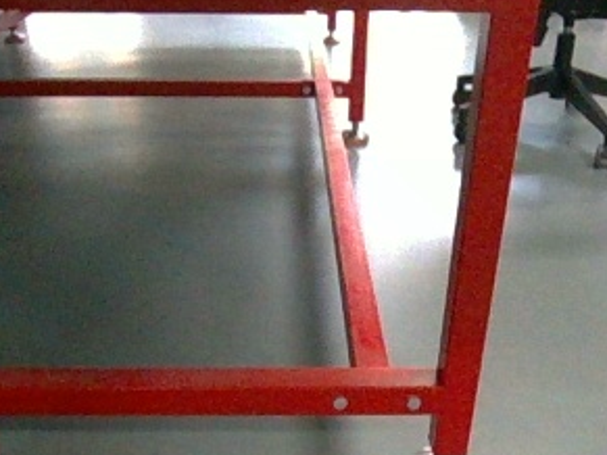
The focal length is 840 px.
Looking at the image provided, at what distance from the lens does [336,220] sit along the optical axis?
4.472 ft

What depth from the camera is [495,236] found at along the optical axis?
0.85 meters

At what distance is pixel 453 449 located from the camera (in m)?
0.95

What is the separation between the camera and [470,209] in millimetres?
827

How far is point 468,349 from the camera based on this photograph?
0.90m

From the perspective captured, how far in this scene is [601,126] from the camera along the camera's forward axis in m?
2.15
